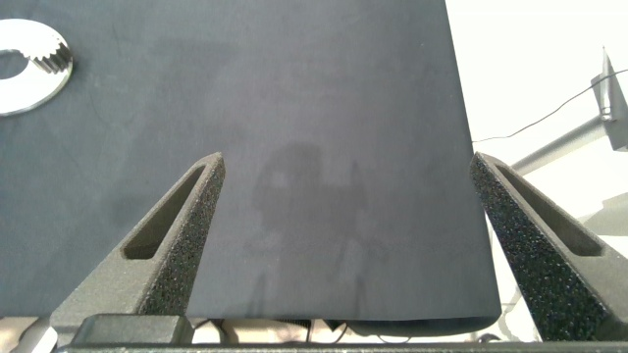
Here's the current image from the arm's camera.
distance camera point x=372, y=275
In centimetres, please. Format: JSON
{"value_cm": 36}
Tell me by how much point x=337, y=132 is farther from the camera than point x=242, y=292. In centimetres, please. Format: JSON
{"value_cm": 8}
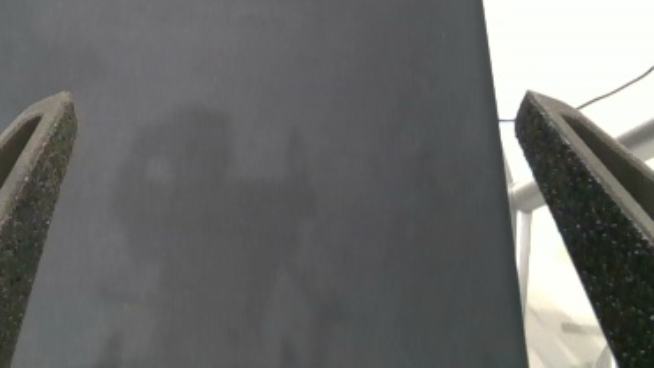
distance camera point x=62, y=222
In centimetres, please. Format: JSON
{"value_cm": 34}
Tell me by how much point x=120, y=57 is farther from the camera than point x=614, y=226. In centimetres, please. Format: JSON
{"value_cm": 29}
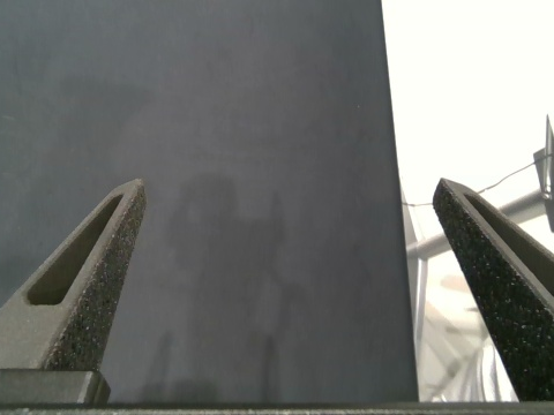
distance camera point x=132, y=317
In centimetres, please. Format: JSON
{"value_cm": 37}
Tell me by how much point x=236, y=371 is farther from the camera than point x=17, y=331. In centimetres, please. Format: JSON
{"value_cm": 30}
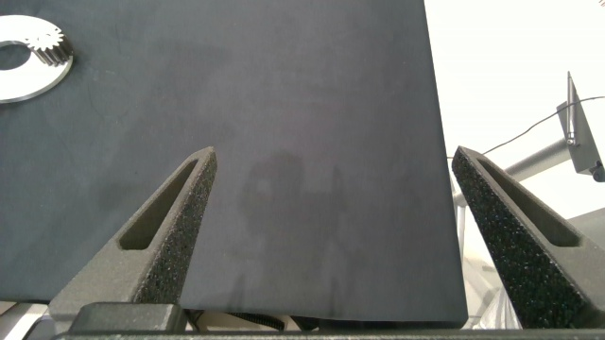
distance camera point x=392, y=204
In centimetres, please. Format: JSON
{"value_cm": 40}
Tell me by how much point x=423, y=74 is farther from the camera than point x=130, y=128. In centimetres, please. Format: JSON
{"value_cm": 11}
